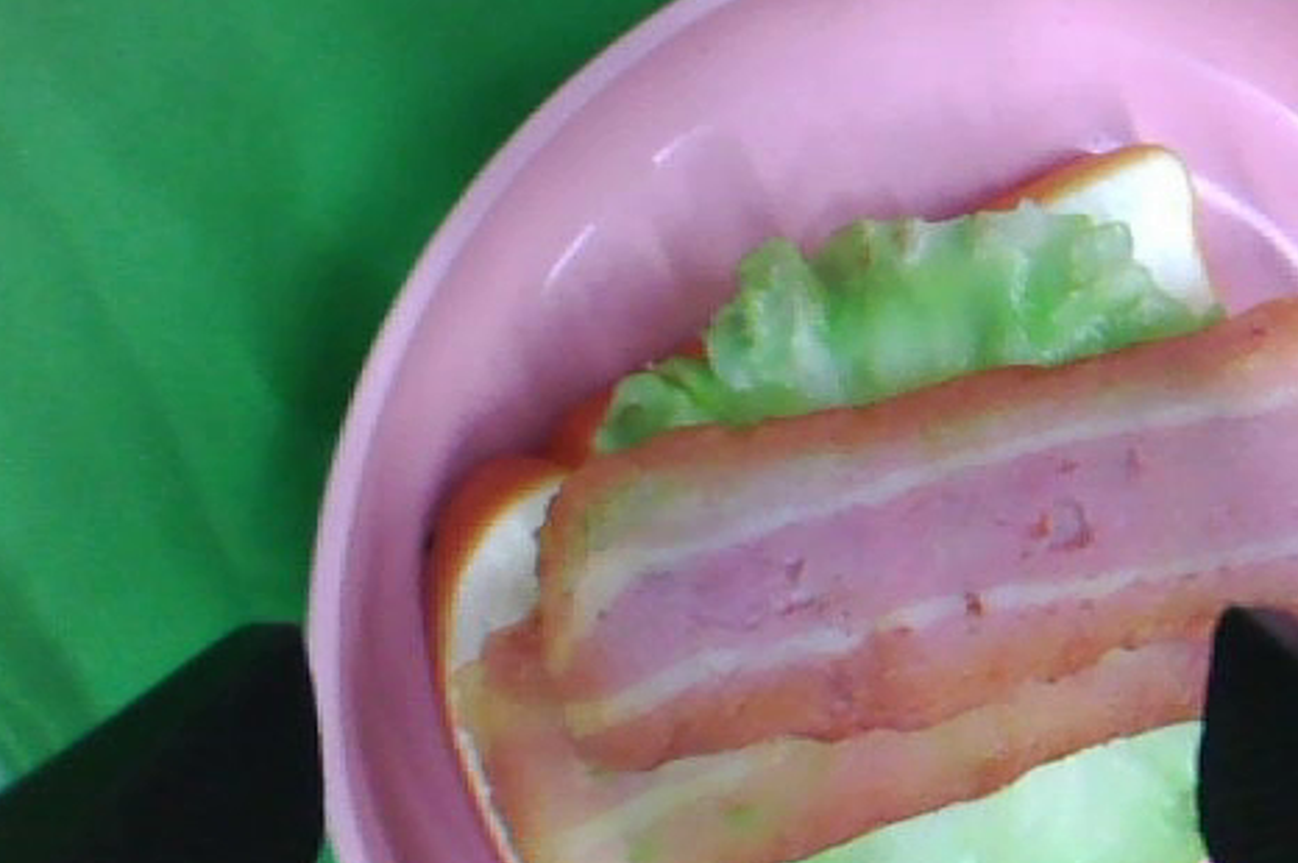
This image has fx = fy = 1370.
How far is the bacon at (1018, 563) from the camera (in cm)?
18.9
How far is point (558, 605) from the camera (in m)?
0.18
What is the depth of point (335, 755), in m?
0.18
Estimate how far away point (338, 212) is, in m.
0.20
